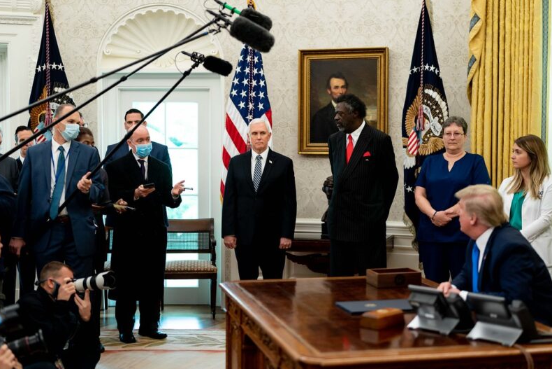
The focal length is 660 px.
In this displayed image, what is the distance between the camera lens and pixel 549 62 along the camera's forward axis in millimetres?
4979

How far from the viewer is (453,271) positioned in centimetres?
446

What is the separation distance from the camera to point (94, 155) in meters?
4.38

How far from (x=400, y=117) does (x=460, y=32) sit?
94 centimetres

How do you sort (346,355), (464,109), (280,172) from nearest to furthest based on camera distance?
(346,355), (280,172), (464,109)

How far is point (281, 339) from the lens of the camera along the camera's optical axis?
2.18m

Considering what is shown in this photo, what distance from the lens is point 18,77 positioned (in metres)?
6.35

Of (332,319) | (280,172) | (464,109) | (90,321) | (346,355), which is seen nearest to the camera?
(346,355)

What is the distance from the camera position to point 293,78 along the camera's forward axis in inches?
250

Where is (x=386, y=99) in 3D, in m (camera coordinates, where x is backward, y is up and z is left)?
(-6.14, 0.80, -1.03)

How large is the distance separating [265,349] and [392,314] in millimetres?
498

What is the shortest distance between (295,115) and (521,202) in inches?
100

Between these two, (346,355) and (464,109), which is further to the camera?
(464,109)

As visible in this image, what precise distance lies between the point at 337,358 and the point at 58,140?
295 centimetres

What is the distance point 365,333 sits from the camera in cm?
229

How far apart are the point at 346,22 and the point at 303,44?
1.48 ft

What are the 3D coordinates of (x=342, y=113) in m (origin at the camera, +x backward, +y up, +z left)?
(-4.50, 0.48, -0.46)

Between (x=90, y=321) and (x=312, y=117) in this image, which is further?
(x=312, y=117)

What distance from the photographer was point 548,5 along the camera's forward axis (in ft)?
16.4

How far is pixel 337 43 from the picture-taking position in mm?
6281

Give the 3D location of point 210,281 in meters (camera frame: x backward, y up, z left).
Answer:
(-6.37, -0.94, 0.63)

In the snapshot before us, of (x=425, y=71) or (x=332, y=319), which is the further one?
(x=425, y=71)

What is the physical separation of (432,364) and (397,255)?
13.8ft
